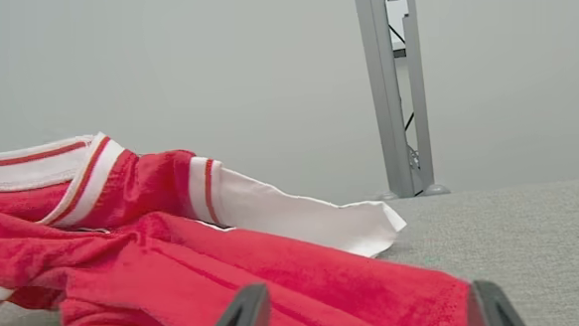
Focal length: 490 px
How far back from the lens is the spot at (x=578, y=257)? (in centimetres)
25.5 centimetres
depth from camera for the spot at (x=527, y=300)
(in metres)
0.231 metres
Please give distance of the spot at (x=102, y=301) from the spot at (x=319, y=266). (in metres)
0.108 metres
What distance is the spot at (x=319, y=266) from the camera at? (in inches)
8.8 inches
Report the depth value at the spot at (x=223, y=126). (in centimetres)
72.9 centimetres
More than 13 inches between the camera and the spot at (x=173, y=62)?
yes
